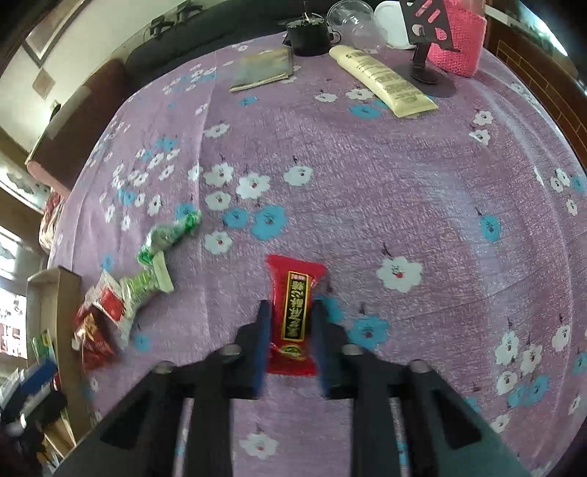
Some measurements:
The real-world distance between the cream tube seen at 381,80 and the flat gold pouch seen at 262,69 is approximately 16.1 centimetres.
Comparing how far the flat gold pouch seen at 262,69 and the point at 371,294 are from the camera, the farther is the flat gold pouch seen at 262,69.
The estimated distance from the point at 336,375 to the point at 371,294 is 6.2 centimetres.
When the cream tube seen at 381,80 and the point at 336,375 are compared by camera distance, the farther is the cream tube seen at 381,80.
With the point at 426,354 set to zero depth, the point at 146,249 sits at 5.6 centimetres.
Out of the point at 184,371 and the point at 201,250, closest to the camera is the point at 184,371.
Seen from the camera, the point at 211,151 lies at a depth of 18.6 centimetres.
The actual distance between the point at 201,250 and the point at 146,249 is close to 5.2 centimetres.
